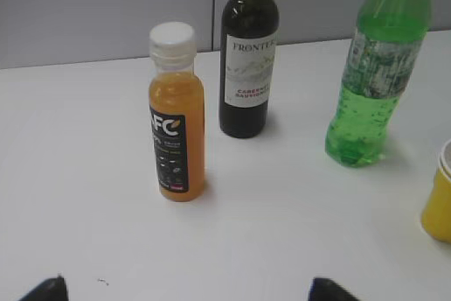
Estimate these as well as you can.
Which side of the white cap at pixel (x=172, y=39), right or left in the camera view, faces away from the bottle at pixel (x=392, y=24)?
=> left
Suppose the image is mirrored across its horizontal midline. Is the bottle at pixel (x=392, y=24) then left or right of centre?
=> right
